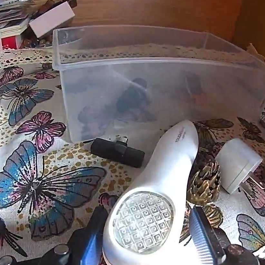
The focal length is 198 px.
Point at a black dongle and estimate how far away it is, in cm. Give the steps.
Location: (117, 152)
Edge pixels: (93, 140), (144, 156)
Size in pixels = √((144 − 93)² + (156 − 140)²) = 53 px
True size ≈ 4.5 cm
Depth = focal length × true size ÷ size in pixels = 198 × 4.5 ÷ 53 = 16.8 cm
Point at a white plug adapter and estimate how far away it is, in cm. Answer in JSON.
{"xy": [238, 163], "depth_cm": 13.9}
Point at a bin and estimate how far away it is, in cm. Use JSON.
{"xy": [156, 89], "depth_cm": 15.9}
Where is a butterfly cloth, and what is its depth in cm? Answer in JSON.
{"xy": [34, 179], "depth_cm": 13.3}
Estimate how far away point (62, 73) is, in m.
0.114
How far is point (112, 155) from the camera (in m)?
0.156
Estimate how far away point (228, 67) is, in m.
0.167
